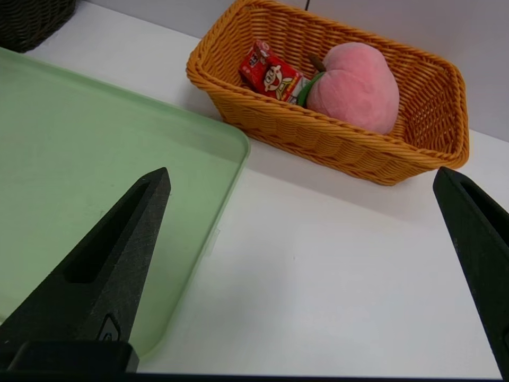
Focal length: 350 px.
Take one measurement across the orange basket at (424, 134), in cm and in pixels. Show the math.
Real size ≈ 29.0 cm
Edges: (195, 48), (468, 140)
Size in the image = sqrt((468 - 195)^2 + (140 - 48)^2) = 288 px
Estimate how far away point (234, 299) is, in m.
0.30
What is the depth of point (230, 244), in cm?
32.7
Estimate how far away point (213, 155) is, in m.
0.38
